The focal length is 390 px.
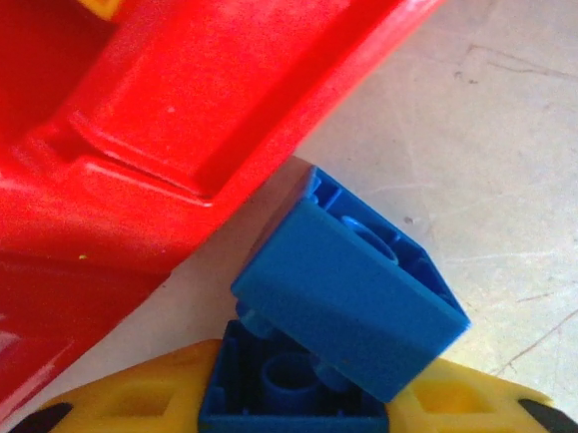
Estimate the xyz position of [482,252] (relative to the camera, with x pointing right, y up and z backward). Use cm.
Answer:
(4.3, -0.8, -8.6)

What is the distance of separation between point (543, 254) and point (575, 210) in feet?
0.04

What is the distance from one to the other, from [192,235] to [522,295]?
0.08 meters

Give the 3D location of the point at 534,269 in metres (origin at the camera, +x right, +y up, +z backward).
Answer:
(0.054, -0.012, -0.086)

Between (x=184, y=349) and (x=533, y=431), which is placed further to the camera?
(x=184, y=349)

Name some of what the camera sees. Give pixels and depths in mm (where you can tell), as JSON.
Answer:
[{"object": "red containers", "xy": [175, 122]}, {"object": "pale tabletop", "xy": [514, 122], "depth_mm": 78}]

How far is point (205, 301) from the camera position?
97mm

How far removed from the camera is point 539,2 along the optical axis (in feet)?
0.24

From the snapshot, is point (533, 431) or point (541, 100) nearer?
point (533, 431)

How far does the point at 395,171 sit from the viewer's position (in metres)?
0.08

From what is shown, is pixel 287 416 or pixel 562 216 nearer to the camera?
pixel 287 416

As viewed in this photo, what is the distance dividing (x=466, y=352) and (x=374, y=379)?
4.4cm

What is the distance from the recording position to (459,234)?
3.37 inches

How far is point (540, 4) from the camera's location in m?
0.07

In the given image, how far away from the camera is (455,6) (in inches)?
2.90

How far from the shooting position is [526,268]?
0.09 m

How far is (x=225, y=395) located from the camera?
73 mm

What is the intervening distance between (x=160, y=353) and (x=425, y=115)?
0.284 ft
